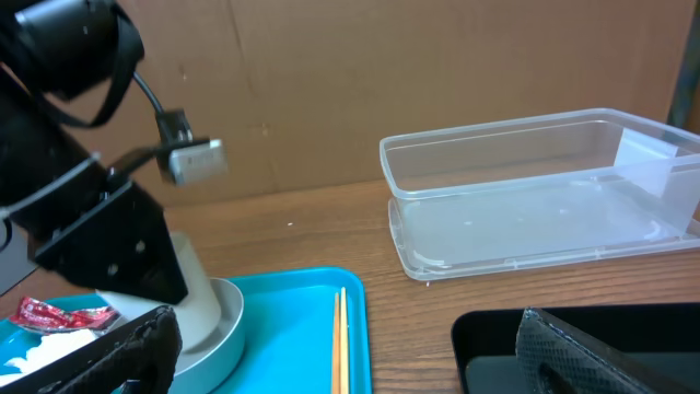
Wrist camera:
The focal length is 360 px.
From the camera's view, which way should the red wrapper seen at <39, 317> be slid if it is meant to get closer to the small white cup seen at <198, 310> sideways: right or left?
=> right
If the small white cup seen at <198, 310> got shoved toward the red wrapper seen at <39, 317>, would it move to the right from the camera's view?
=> no
